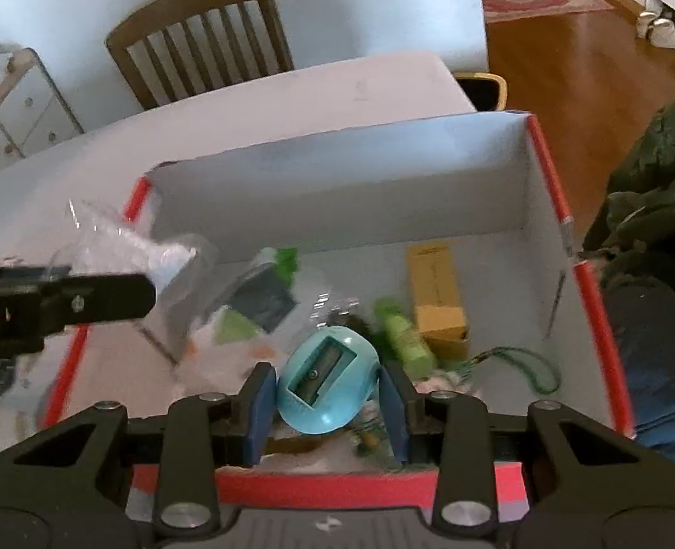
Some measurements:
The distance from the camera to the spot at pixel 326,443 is twenty-eight centimetres.
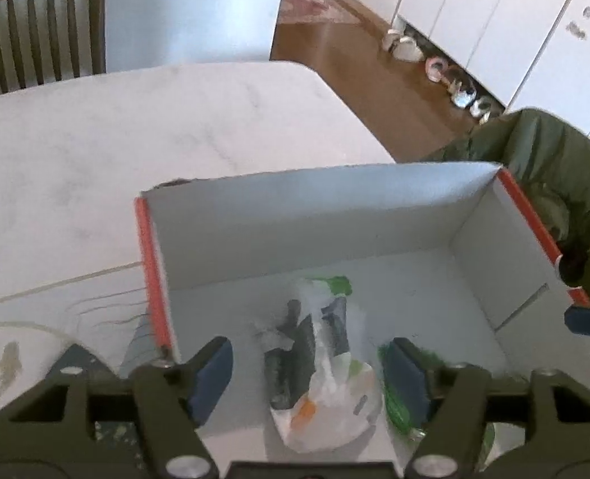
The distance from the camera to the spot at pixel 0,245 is thirty centimetres.
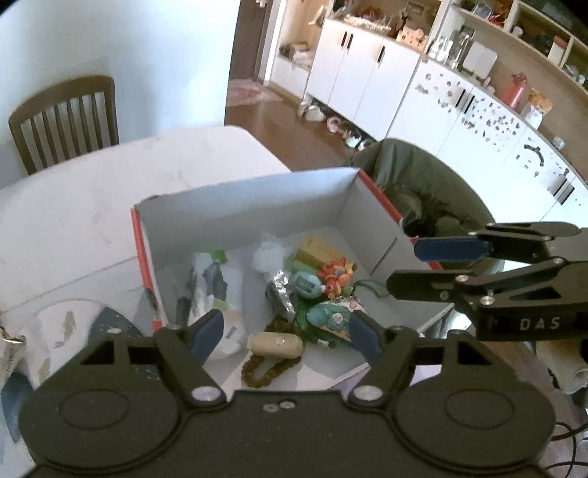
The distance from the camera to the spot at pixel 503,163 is one hundred seventeen centimetres.
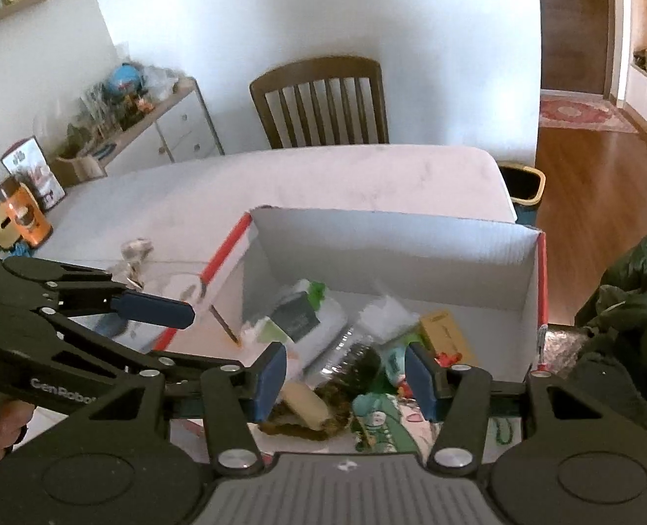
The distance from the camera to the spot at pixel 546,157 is one hundred seventy centimetres.
